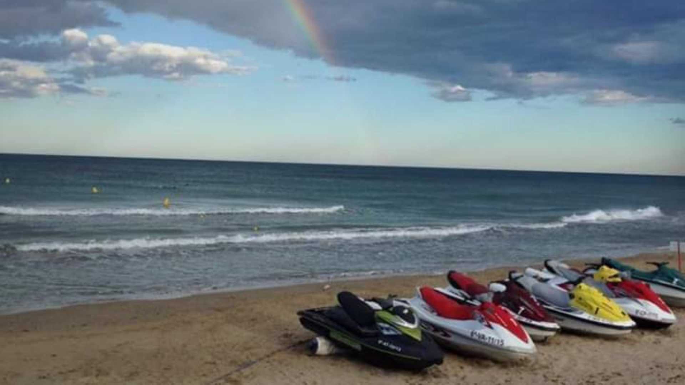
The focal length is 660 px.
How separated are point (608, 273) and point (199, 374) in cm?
675

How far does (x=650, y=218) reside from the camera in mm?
41188

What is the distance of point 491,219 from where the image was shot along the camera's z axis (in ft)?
119

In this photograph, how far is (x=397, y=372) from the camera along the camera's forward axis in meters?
7.69

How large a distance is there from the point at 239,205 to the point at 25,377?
3174cm

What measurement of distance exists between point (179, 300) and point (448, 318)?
5.87 m

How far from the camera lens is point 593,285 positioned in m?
10.4

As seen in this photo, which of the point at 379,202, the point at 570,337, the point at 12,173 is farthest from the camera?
the point at 12,173

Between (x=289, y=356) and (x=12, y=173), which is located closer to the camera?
(x=289, y=356)

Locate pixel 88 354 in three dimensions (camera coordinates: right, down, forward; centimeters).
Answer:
(-316, 202, 822)

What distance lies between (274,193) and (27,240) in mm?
34211

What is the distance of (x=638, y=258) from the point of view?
2066 cm

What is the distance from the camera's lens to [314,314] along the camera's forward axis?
842 cm

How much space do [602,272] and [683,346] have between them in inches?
73.0

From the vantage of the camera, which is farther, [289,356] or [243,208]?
[243,208]

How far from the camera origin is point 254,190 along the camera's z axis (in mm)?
57500

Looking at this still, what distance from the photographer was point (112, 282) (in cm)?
1420

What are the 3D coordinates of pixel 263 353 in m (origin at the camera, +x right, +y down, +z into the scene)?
(-1.00, 2.04, 8.36)

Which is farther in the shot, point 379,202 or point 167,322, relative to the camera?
point 379,202

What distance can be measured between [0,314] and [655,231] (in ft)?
96.6

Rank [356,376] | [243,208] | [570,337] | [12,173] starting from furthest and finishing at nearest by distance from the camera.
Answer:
[12,173] > [243,208] > [570,337] > [356,376]

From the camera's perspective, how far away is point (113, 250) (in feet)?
62.7

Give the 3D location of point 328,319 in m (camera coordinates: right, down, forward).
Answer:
(-0.17, 1.57, 8.20)
